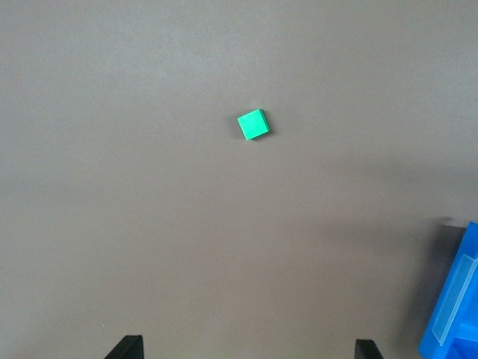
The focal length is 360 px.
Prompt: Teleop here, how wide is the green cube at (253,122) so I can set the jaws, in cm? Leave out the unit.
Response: 3.8

